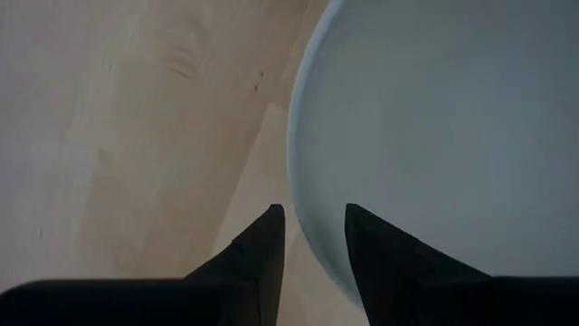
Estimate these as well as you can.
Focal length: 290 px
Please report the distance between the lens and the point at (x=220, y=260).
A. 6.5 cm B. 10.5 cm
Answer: A.
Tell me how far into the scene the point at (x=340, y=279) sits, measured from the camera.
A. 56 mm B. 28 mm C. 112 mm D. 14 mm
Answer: C.
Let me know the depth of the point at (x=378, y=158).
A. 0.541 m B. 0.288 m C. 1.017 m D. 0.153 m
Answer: D.
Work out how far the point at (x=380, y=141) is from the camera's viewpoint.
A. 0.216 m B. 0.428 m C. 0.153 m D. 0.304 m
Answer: C.
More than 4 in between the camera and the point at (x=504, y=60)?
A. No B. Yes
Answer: B.
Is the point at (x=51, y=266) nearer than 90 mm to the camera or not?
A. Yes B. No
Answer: B.
